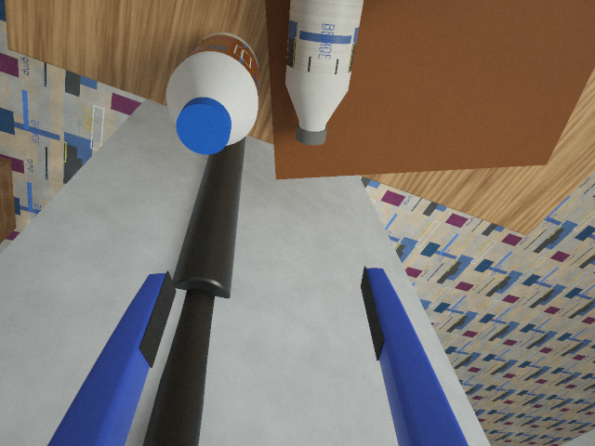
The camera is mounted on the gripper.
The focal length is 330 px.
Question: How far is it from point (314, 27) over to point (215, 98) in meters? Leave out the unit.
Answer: 0.109

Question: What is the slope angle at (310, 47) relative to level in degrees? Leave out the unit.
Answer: 26

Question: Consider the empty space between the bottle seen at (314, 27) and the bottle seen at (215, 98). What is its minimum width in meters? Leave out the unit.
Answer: 0.024

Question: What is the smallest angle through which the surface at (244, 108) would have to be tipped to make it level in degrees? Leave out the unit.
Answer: 60

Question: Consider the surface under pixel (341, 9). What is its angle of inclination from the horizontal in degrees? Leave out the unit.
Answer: 15

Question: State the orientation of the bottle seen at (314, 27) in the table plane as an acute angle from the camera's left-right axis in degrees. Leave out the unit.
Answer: 85

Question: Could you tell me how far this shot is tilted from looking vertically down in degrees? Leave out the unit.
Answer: 37

